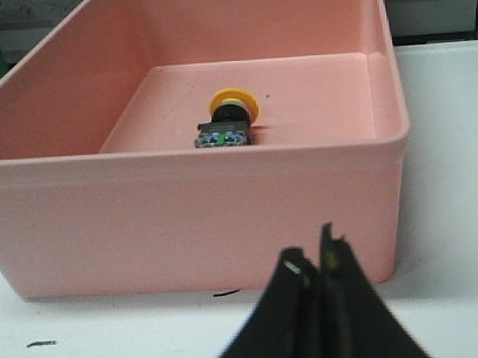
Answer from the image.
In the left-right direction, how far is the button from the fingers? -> left by 6.4 centimeters
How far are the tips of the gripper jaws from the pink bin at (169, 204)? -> 18.3 centimeters
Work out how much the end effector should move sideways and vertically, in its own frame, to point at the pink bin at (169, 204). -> left by 7.1 centimeters; down by 6.3 centimeters
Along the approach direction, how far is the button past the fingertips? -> 30.1 centimeters
